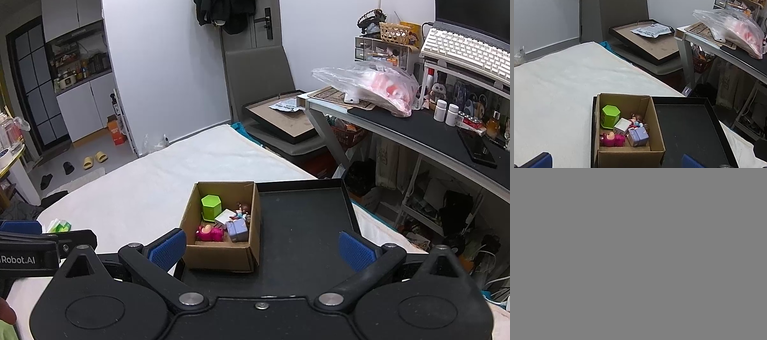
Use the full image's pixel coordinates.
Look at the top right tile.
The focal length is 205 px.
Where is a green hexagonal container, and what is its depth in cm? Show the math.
Position in the image: (611, 116)
Edge pixels: (608, 128), (612, 105)
Size in pixels = √((612 - 608)² + (128 - 105)²) = 23 px
Actual size ≈ 7.0 cm
Distance = focal length × actual size / size in pixels = 205 × 7.0 / 23 = 62.4 cm
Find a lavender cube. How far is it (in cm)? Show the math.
Position in the image: (638, 137)
Edge pixels: (628, 138), (648, 135)
Size in pixels = √((648 - 628)² + (138 - 135)²) = 20 px
Actual size ≈ 5.4 cm
Distance = focal length × actual size / size in pixels = 205 × 5.4 / 20 = 55.4 cm
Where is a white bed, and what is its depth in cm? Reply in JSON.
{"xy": [524, 109], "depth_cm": 66.3}
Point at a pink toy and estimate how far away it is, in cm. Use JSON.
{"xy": [612, 139], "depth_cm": 54.6}
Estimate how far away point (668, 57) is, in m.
1.010
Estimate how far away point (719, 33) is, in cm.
65.1
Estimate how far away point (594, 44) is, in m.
1.060
